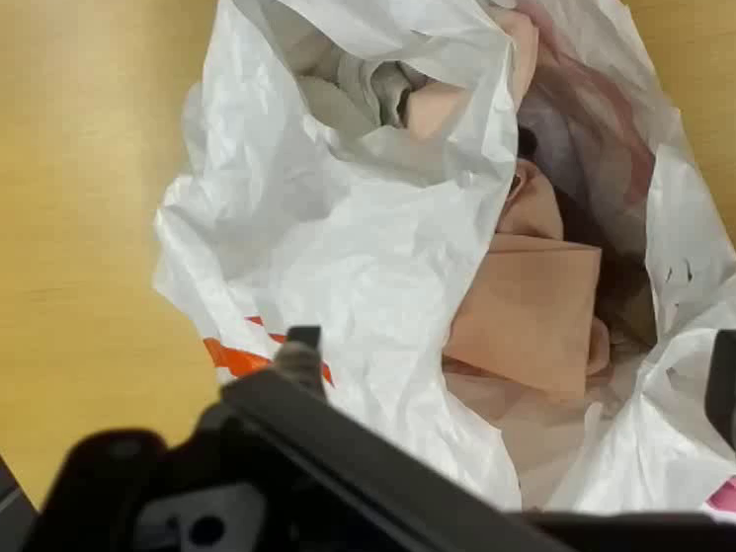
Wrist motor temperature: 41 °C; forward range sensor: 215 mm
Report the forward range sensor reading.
215 mm
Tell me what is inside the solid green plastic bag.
The bag is white, not green; it holds peach and grey fabric-like items.
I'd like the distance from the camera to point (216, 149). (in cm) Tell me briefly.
About 39.5 centimetres.
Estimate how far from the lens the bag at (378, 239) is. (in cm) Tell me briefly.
About 30.7 centimetres from the camera.
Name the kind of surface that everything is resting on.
A light, yellowish wooden surface.
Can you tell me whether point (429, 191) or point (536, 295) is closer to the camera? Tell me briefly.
Looks like point (429, 191).
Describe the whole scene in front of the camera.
A crumpled white plastic bag with some orange markings lies open on a yellowish wooden surface. Folded peach-coloured material and something greyish can be seen inside it. Dark parts of a gripper show at the bottom and right edge of the view.
